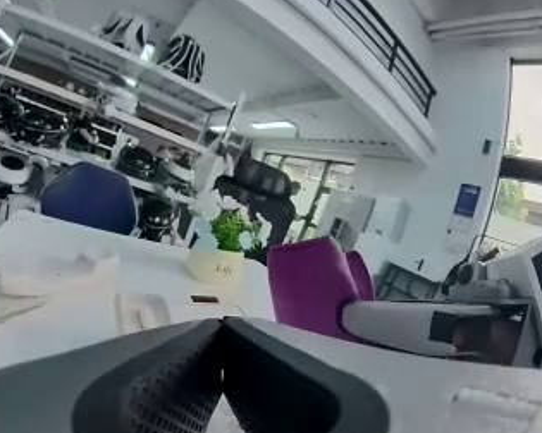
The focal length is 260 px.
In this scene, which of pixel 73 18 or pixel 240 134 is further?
pixel 240 134

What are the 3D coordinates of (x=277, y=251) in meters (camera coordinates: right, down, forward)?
(0.006, 0.027, 0.204)

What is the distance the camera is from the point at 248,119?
15.145 feet

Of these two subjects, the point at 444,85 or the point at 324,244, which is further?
the point at 444,85

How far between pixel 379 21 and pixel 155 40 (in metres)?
2.96

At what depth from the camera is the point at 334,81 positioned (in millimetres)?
2482

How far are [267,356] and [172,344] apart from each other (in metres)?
0.03

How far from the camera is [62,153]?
4.610 feet

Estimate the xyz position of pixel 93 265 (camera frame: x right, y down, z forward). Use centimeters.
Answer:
(-25.3, 7.8, 32.4)

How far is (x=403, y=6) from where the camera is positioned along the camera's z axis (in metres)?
3.10

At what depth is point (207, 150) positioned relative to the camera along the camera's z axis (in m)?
1.98

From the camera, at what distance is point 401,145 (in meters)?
3.48

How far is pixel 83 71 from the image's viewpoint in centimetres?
399.9

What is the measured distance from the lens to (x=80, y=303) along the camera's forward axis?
281 millimetres

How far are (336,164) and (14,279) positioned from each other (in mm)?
5076

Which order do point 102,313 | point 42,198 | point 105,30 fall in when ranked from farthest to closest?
point 105,30 > point 42,198 > point 102,313

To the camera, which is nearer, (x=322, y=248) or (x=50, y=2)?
(x=322, y=248)

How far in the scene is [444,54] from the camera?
3668 millimetres

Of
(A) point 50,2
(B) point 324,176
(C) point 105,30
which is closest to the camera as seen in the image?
(C) point 105,30

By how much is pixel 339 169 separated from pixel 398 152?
1149mm

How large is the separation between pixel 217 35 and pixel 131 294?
3.04m

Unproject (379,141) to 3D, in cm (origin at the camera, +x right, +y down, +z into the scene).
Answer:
(184.5, -121.4, 421.2)

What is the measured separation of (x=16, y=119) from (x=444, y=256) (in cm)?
478.1
